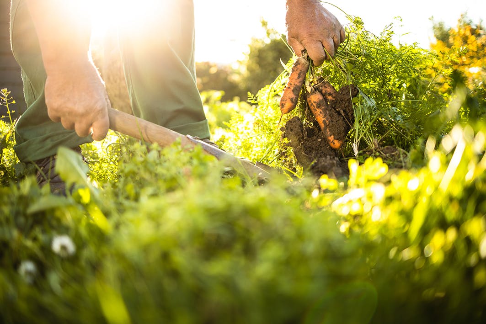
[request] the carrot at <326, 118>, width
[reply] Around 1.5 inches across.
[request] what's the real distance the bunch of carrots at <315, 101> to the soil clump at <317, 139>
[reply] About 2.5 inches apart.
